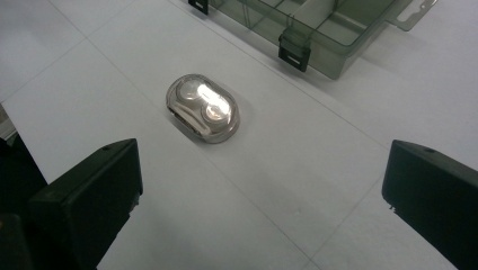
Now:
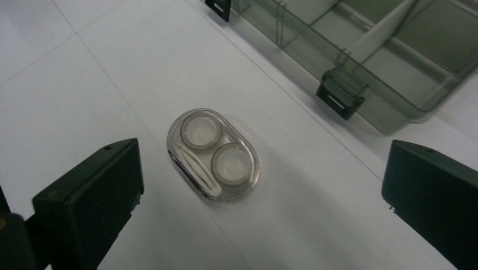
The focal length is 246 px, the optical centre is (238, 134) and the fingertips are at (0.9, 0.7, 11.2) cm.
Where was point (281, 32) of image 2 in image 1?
[247, 15]
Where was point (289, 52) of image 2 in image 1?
[256, 30]
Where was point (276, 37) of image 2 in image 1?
[245, 21]
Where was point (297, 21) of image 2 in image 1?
[259, 3]
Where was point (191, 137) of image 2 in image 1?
[184, 95]
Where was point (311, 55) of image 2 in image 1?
[270, 26]
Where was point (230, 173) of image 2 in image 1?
[217, 116]
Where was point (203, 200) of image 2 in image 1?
[197, 144]
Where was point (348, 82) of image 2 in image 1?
[296, 37]
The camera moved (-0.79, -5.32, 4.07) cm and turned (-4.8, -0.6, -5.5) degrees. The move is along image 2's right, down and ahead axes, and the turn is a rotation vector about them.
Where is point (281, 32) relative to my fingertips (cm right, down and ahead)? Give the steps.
Same point in image 1: (247, 15)
Lens distortion: small
Without the rotation = (247, 15) rotated by (4.8, 0.6, 5.5) degrees = (263, -10)
Shift in y = -10 - 32 = -42 px
Pixels from centre = -10 - 134 = -144 px
Depth = (focal length * move down - pixels from centre * move ahead) / shift = (246 * (-5.32) - (-144) * 4.07) / (-42) = (-1308.72 - (-586.08)) / (-42) = -722.64 / (-42) = 17.2 cm
Right of the camera = (x - centre x) * depth / focal length = (281 - 238) * 17.2 / 246 = 3.0 cm
Down from the camera = (y - centre y) * depth / focal length = (32 - 134) * 17.2 / 246 = -7.1 cm
Offset = (right, down, depth) - fingertips = (3.0, -7.1, 17.2) - (0.9, 0.7, 11.2) = (2.1, -7.8, 6.0) cm
Between the fingers? no
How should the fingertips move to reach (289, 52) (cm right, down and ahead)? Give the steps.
Same point in image 1: (256, 30)
Lens distortion: small
Without the rotation = (256, 30) rotated by (4.8, 0.6, 5.5) degrees = (271, 7)
Shift in y = 7 - 52 = -45 px
Pixels from centre = 7 - 134 = -127 px
Depth = (focal length * move down - pixels from centre * move ahead) / shift = (246 * (-5.32) - (-127) * 4.07) / (-45) = (-1308.72 - (-516.89)) / (-45) = -791.83 / (-45) = 17.6 cm
Right of the camera = (x - centre x) * depth / focal length = (289 - 238) * 17.6 / 246 = 3.6 cm
Down from the camera = (y - centre y) * depth / focal length = (52 - 134) * 17.6 / 246 = -5.9 cm
Offset = (right, down, depth) - fingertips = (3.6, -5.9, 17.6) - (0.9, 0.7, 11.2) = (2.7, -6.6, 6.4) cm
Between the fingers? no
